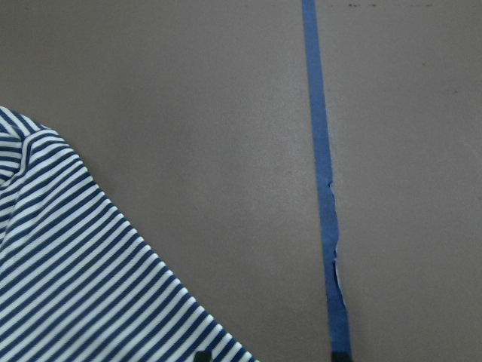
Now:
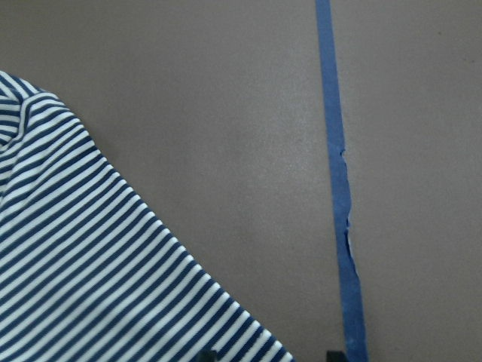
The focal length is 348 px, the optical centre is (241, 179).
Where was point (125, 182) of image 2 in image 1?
[122, 216]
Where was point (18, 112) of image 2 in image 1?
[20, 149]
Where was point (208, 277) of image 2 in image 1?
[202, 309]
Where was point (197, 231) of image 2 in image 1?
[191, 263]
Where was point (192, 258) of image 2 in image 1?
[186, 290]
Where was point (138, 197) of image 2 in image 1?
[135, 230]
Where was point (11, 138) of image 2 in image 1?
[13, 173]
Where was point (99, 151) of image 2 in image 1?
[97, 185]
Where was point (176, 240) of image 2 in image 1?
[171, 273]
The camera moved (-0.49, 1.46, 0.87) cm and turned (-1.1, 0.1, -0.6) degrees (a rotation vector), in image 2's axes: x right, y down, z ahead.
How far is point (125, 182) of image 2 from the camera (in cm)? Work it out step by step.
Same point in image 1: (122, 216)
Lens distortion: small
Corrected for the turn = (122, 216) rotated by (1.1, -0.1, 0.6) degrees = (121, 208)
Shift in y = 208 - 182 = 26 px
Pixels from centre = 208 - 179 = 29 px
Depth = (focal length * move down - pixels from centre * move ahead) / shift = (348 * 1.46 - 29 * 0.87) / 26 = (508.08 - 25.23) / 26 = 482.85 / 26 = 18.6 cm
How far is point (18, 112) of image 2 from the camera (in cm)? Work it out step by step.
Same point in image 1: (20, 149)
Lens distortion: small
Corrected for the turn = (20, 149) rotated by (1.1, -0.1, 0.6) degrees = (19, 140)
Shift in y = 140 - 112 = 28 px
Pixels from centre = 140 - 179 = -39 px
Depth = (focal length * move down - pixels from centre * move ahead) / shift = (348 * 1.46 - (-39) * 0.87) / 28 = (508.08 - (-33.93)) / 28 = 542.01 / 28 = 19.4 cm
